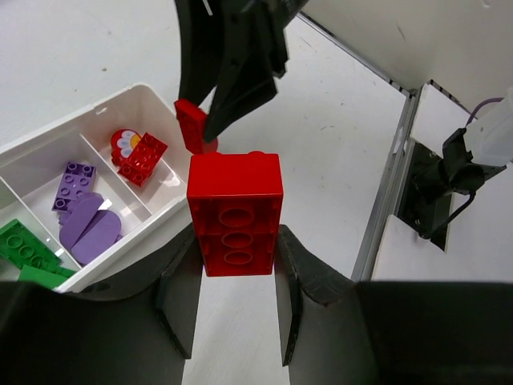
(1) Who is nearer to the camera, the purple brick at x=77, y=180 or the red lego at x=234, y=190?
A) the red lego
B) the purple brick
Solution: A) the red lego
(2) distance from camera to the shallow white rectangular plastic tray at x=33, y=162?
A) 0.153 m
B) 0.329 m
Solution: B) 0.329 m
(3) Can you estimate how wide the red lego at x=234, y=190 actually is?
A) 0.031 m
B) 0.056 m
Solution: A) 0.031 m
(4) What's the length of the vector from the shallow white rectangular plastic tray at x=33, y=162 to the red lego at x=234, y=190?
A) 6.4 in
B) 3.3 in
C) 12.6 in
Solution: C) 12.6 in
